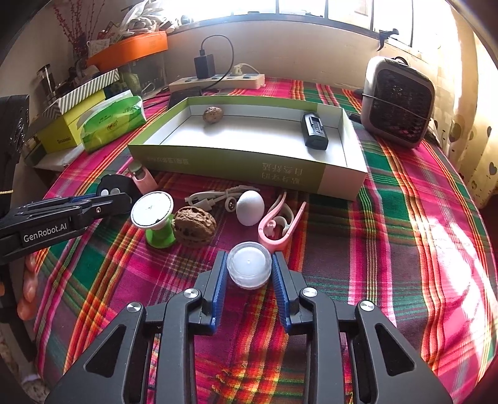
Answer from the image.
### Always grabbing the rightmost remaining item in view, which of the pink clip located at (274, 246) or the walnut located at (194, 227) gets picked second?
The walnut

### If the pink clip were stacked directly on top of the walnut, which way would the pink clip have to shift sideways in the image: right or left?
Left

